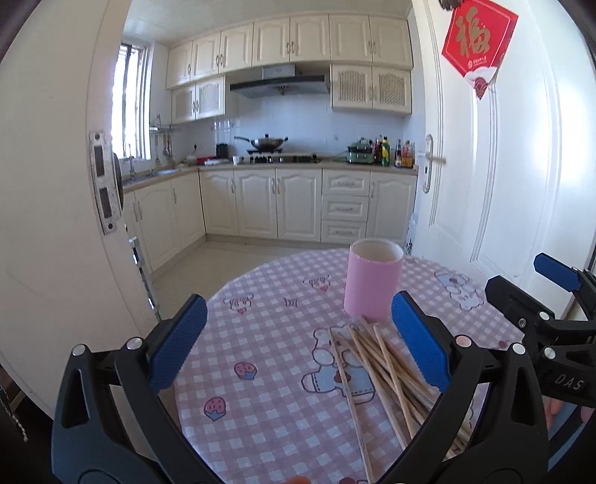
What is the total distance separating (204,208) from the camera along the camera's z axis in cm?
220.6

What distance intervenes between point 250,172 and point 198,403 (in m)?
1.965

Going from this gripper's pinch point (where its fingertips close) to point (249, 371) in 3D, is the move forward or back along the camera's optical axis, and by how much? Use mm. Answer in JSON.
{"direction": "forward", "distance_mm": 110}

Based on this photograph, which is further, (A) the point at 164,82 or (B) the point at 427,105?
(A) the point at 164,82

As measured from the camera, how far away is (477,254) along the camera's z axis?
533mm

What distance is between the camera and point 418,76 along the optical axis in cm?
144.9

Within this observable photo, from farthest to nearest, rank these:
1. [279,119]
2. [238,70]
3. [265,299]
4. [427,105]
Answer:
[279,119] > [238,70] > [427,105] > [265,299]

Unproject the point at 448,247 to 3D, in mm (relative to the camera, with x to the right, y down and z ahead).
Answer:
(532, 63, 698)

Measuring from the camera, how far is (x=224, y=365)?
0.246m

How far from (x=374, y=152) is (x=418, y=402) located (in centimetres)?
211.6

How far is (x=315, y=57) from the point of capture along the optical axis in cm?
163.5

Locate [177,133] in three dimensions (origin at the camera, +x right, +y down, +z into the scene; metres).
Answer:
(-1.479, -1.158, 2.318)

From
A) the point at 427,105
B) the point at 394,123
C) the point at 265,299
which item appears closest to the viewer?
the point at 265,299

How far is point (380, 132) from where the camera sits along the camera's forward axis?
2.116 meters

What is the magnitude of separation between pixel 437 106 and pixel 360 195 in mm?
1206

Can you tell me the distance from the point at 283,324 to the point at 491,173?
64.0 cm

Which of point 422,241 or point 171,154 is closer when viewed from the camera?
point 422,241

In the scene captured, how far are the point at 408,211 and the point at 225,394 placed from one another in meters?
1.950

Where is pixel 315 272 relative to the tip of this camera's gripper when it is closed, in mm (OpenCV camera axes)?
(32, 53, 333)

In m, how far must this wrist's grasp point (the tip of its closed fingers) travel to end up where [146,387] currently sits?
0.098

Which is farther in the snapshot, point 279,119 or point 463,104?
point 279,119

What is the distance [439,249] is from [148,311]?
0.913 m

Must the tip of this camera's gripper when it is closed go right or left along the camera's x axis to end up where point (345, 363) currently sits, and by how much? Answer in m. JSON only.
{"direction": "right", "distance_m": 0.058}

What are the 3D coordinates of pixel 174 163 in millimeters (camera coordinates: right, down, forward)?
(-1477, -784, 2357)

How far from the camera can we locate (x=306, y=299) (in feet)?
1.258

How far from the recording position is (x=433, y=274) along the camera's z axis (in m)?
0.431

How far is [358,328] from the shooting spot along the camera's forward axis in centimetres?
31.0
